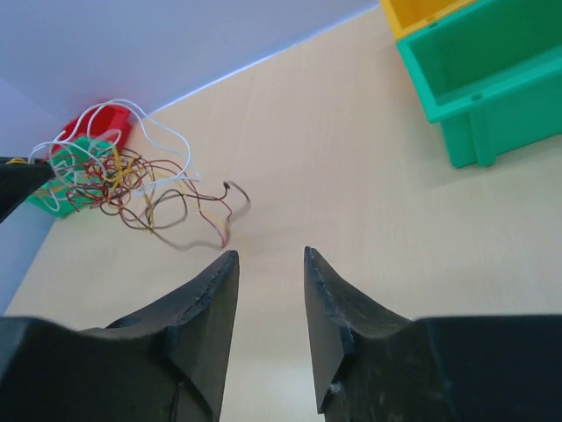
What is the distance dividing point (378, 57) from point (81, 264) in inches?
22.51

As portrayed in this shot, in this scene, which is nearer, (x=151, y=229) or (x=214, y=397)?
(x=214, y=397)

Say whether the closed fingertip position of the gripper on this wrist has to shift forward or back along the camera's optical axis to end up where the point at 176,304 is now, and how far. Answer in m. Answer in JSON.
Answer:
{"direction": "back", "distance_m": 0.062}

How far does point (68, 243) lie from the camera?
25.98 inches

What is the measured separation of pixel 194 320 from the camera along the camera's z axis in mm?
79

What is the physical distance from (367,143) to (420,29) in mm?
120

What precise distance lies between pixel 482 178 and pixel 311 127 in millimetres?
224

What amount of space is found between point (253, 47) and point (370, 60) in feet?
0.836

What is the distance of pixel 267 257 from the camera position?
37.7 centimetres

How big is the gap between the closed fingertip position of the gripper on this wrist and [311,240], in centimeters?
21.1

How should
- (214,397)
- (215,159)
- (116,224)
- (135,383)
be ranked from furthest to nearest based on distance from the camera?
(116,224) → (215,159) → (214,397) → (135,383)

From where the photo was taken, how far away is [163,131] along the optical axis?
70.0 cm

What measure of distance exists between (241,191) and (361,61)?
0.796 feet

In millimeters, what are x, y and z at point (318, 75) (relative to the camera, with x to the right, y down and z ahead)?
(52, -204, 510)

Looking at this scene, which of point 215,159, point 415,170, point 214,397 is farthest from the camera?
point 215,159

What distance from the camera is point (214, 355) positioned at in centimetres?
10.0

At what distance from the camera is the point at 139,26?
620 millimetres

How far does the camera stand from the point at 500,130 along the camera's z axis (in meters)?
0.272

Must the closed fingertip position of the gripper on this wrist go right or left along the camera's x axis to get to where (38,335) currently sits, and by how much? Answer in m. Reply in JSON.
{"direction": "left", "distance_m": 0.019}

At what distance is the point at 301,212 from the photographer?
1.264ft

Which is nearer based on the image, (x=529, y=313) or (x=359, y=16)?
(x=529, y=313)

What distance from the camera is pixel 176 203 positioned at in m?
0.528

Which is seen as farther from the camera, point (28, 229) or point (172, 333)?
point (28, 229)

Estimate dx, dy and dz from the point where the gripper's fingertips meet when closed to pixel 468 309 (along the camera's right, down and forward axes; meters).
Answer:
(0.139, 0.050, 0.100)

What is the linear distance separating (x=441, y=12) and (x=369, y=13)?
0.243 metres

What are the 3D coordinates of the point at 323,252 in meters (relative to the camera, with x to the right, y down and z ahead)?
(0.040, 0.038, 0.342)

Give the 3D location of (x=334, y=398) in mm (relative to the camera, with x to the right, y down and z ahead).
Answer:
(11, 39, 73)
